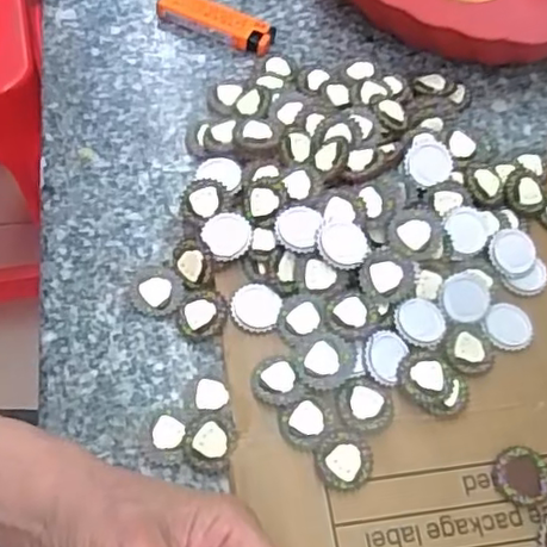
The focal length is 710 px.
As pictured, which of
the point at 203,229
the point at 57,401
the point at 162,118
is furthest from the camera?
the point at 162,118

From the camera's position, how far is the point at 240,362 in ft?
1.199

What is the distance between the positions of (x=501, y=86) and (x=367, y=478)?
288 millimetres

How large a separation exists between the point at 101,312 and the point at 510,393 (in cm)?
22.0

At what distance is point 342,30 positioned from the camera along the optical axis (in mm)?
498

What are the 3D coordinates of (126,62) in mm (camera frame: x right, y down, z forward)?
(-97, -139, 469)

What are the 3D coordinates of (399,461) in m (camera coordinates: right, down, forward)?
(0.062, 0.093, 0.349)

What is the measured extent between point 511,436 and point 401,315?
0.268ft

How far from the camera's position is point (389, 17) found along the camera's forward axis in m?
0.466

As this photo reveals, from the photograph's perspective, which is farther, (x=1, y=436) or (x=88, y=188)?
(x=88, y=188)

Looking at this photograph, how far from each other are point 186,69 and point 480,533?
0.329 meters

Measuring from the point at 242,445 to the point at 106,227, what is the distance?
0.150m

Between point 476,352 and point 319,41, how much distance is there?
24.6 centimetres

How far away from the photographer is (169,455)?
0.345 meters

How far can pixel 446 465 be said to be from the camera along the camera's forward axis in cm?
35.1

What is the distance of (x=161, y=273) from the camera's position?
393mm

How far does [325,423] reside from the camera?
1.146 feet

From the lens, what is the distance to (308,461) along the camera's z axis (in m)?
0.342

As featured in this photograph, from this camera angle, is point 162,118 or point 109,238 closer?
point 109,238

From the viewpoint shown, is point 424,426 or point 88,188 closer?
point 424,426

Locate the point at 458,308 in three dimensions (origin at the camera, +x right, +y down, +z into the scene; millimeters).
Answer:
(99, 19, 386)

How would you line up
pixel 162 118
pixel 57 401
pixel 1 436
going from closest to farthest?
pixel 1 436
pixel 57 401
pixel 162 118

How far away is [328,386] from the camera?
35.3 cm
